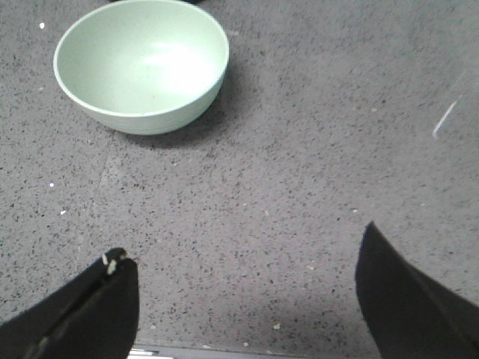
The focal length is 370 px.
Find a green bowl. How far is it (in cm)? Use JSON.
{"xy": [141, 63], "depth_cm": 34.8}
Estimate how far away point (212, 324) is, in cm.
23.1
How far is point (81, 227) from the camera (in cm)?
26.4
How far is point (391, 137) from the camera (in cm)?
30.5
